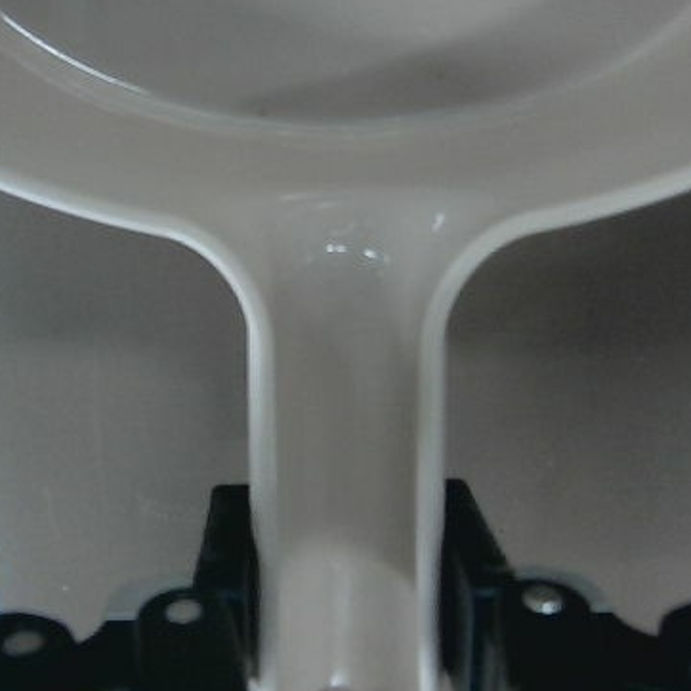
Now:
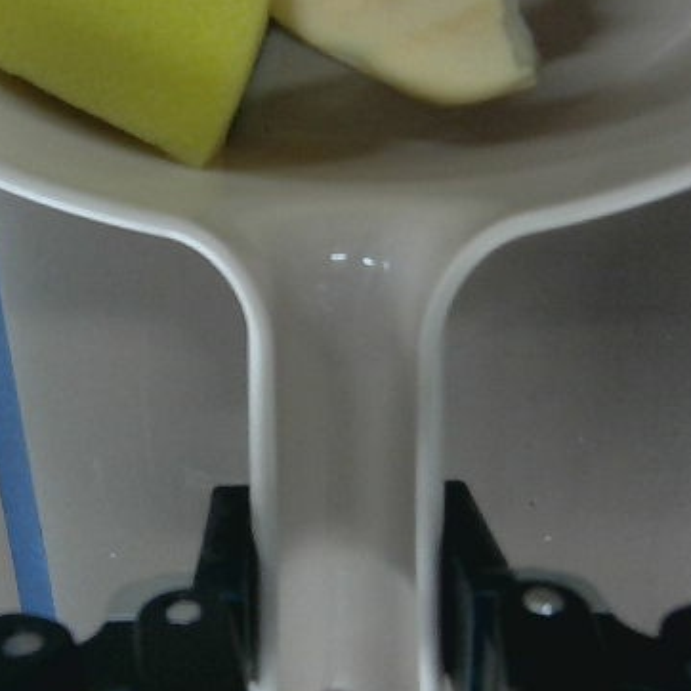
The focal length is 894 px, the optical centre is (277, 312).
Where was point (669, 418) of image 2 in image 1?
[642, 442]
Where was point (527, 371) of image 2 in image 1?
[496, 394]
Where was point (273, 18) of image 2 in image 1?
moved
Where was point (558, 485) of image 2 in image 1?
[528, 512]
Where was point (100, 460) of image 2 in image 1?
[51, 490]
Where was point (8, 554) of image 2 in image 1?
out of view
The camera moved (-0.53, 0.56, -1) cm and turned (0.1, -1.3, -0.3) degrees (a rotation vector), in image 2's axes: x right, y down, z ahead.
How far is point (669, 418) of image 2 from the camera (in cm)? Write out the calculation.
In image 1: (642, 442)
Lens distortion: small
With the camera's turn undone = (642, 442) rotated by (-0.1, 1.3, 0.3) degrees = (665, 447)
Disparity in y = 447 − 418 = 29 px
Pixels from centre = 447 − 312 = 135 px
Depth = (focal length × move down − pixels from centre × move ahead) ÷ disparity = (894 × 0.56 − 135 × (-1)) ÷ 29 = (500.64 − (-135)) ÷ 29 = 635.64 ÷ 29 = 21.9 cm
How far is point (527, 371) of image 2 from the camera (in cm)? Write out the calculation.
In image 1: (496, 394)
Lens distortion: small
With the camera's turn undone = (496, 394) rotated by (-0.1, 1.3, 0.3) degrees = (517, 397)
Disparity in y = 397 − 371 = 26 px
Pixels from centre = 397 − 312 = 85 px
Depth = (focal length × move down − pixels from centre × move ahead) ÷ disparity = (894 × 0.56 − 85 × (-1)) ÷ 26 = (500.64 − (-85)) ÷ 26 = 585.64 ÷ 26 = 22.5 cm
